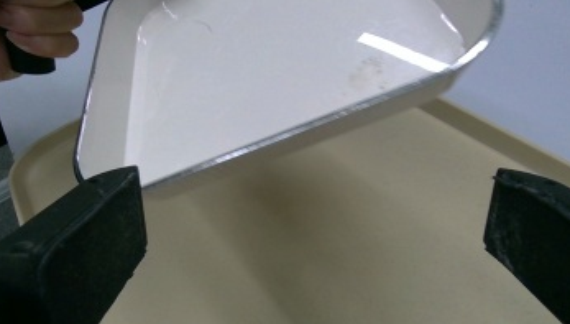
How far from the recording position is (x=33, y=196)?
259mm

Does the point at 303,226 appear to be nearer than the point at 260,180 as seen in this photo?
Yes

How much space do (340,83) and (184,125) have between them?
0.238 ft

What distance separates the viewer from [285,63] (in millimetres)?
162

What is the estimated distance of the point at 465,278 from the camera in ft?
0.585

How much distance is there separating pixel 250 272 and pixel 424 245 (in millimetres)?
95

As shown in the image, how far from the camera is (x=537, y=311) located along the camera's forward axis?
164 millimetres

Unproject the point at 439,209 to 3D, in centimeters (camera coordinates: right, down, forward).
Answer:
(8.8, 2.7, 20.4)

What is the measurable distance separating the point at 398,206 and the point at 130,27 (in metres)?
0.182

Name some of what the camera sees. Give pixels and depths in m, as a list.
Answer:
- tray (330,288): 0.185 m
- dish (281,66): 0.161 m

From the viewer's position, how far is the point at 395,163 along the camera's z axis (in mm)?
228

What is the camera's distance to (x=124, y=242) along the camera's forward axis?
0.255ft

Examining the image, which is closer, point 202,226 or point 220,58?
point 220,58

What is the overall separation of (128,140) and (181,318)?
0.096 m

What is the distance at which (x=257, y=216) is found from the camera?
0.219 metres

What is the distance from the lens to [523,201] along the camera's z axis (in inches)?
3.03

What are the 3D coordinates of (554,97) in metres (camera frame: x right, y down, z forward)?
(0.186, -0.044, 0.245)

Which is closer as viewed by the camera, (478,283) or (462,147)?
(478,283)
